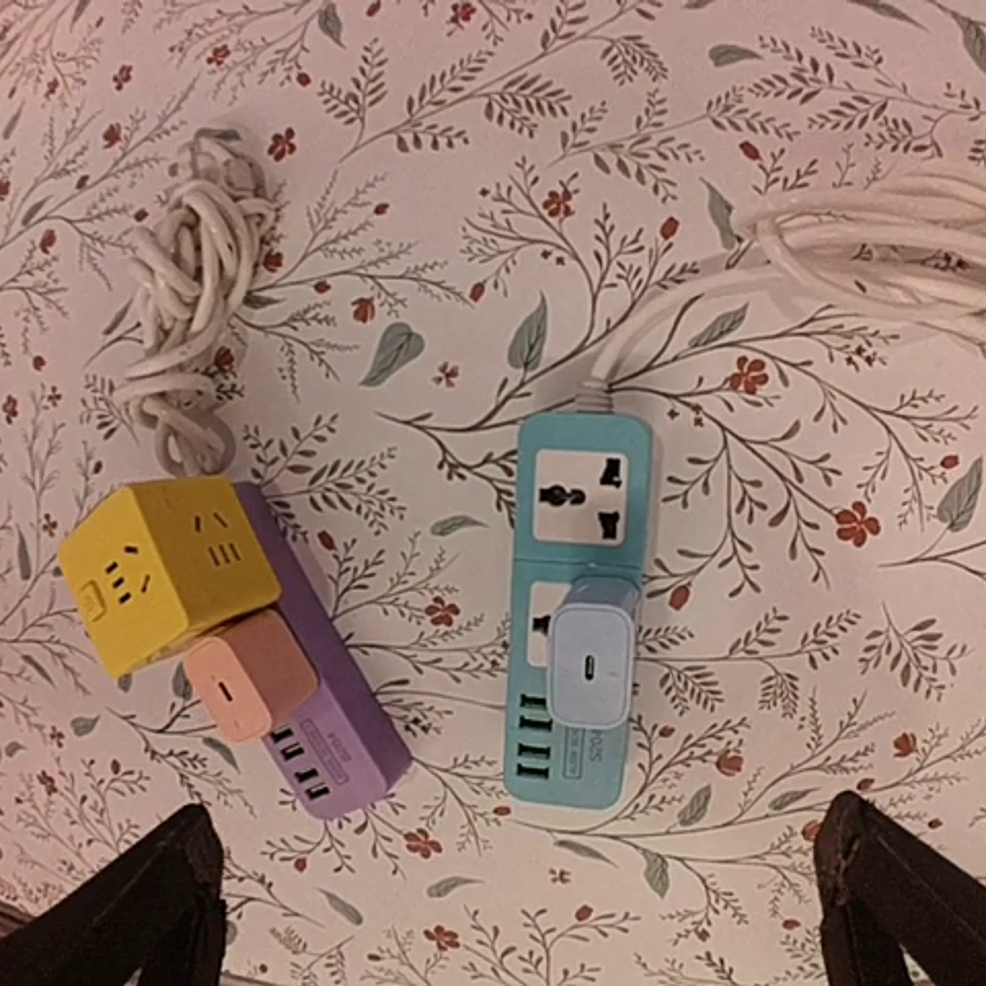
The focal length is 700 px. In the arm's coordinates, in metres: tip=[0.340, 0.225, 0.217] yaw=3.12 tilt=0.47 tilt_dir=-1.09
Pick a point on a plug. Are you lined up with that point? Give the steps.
Plug: at (592, 635)
Spot straight below the gripper: (611, 643)
Offset right in the picture: about -0.006 m
Offset up in the picture: about 0.002 m
Picture right, in the arm's axes = (cos(yaw), sin(yaw)) = (cos(3.12), sin(3.12)) = (-1.000, 0.022)
Picture up, in the arm's axes = (-sin(yaw), cos(yaw)) = (-0.022, -1.000)
Move = offset right * picture right + offset up * picture up = -0.006 * (-1.000, 0.022) + 0.002 * (-0.022, -1.000) = (0.006, -0.002) m
Target = tip + move = (0.340, 0.225) + (0.006, -0.002) = (0.346, 0.223) m
Length of the move = sqrt(0.006^2 + (-0.002)^2) = 0.006 m
Lined up (within 0.02 m)? 0.006 < 0.02, so yes
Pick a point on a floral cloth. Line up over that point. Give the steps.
Floral cloth: at (902, 607)
Spot straight below the gripper: (611, 643)
Offset right in the picture: about 0.118 m
Offset up in the picture: about -0.006 m, ignoring height (the point only appears above the landing spot because of the viewpoint)
Picture right, in the arm's axes = (cos(yaw), sin(yaw)) = (cos(3.12), sin(3.12)) = (-1.000, 0.022)
Picture up, in the arm's axes = (-sin(yaw), cos(yaw)) = (-0.022, -1.000)
Move = offset right * picture right + offset up * picture up = 0.118 * (-1.000, 0.022) + (-0.006) * (-0.022, -1.000) = (-0.118, 0.009) m
Target = tip + move = (0.340, 0.225) + (-0.118, 0.009) = (0.222, 0.234) m
Length of the move = sqrt((-0.118)^2 + 0.009^2) = 0.118 m
Lined up to begin with (within 0.02 m)? 0.118 >= 0.02, so no
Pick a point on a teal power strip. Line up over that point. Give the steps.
Teal power strip: at (582, 463)
Spot straight below the gripper: (611, 643)
Offset right in the picture: about -0.014 m
Offset up in the picture: about 0.057 m
Picture right, in the arm's axes = (cos(yaw), sin(yaw)) = (cos(3.12), sin(3.12)) = (-1.000, 0.022)
Picture up, in the arm's axes = (-sin(yaw), cos(yaw)) = (-0.022, -1.000)
Move = offset right * picture right + offset up * picture up = -0.014 * (-1.000, 0.022) + 0.057 * (-0.022, -1.000) = (0.013, -0.057) m
Target = tip + move = (0.340, 0.225) + (0.013, -0.057) = (0.353, 0.168) m
Length of the move = sqrt(0.013^2 + (-0.057)^2) = 0.058 m
Lined up to begin with (within 0.02 m)? 0.058 >= 0.02, so no
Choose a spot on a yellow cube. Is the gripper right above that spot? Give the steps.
Yellow cube: at (167, 563)
Spot straight below the gripper: (611, 643)
Offset right in the picture: about -0.151 m
Offset up in the picture: about 0.026 m
Picture right, in the arm's axes = (cos(yaw), sin(yaw)) = (cos(3.12), sin(3.12)) = (-1.000, 0.022)
Picture up, in the arm's axes = (-sin(yaw), cos(yaw)) = (-0.022, -1.000)
Move = offset right * picture right + offset up * picture up = -0.151 * (-1.000, 0.022) + 0.026 * (-0.022, -1.000) = (0.150, -0.029) m
Target = tip + move = (0.340, 0.225) + (0.150, -0.029) = (0.490, 0.196) m
Length of the move = sqrt(0.150^2 + (-0.029)^2) = 0.153 m
Lined up (within 0.02 m)? 0.153 >= 0.02, so no
